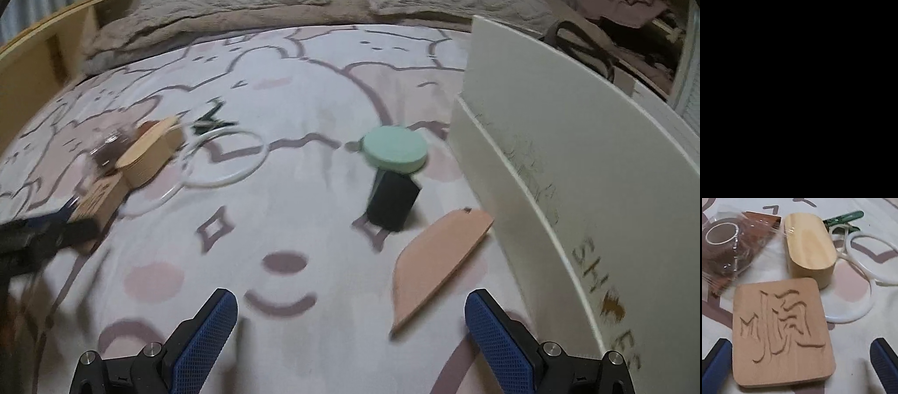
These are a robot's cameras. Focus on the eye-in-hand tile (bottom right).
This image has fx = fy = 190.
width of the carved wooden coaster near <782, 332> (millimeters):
61
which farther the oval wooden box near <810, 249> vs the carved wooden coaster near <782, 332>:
oval wooden box
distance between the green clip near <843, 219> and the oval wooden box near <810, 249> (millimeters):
77
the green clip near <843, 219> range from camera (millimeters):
203
